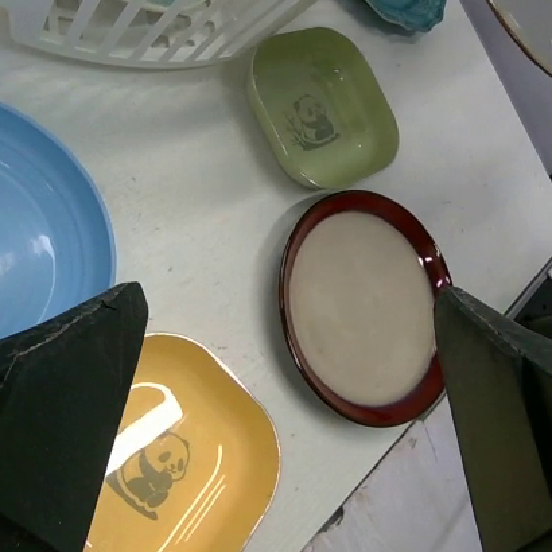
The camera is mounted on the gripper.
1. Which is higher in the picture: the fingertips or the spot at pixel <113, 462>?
the fingertips
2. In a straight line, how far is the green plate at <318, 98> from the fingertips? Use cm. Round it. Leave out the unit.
38
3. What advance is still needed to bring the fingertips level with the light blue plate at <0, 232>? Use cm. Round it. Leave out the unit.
12
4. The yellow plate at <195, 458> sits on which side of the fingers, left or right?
left
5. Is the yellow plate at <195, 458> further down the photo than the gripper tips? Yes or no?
yes
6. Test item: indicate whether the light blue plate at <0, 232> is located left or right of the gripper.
left
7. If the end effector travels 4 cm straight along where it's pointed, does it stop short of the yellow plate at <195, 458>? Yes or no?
no
